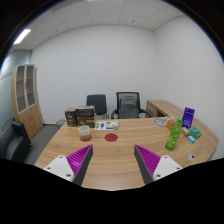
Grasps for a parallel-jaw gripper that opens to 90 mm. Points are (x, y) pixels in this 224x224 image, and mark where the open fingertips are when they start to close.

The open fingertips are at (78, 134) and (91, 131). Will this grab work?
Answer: Yes

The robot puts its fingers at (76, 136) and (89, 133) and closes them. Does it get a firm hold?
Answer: No

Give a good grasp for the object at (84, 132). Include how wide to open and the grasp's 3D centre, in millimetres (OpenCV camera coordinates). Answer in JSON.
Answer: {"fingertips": [[78, 133], [91, 131]], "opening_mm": 90, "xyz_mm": [-183, 137, 545]}

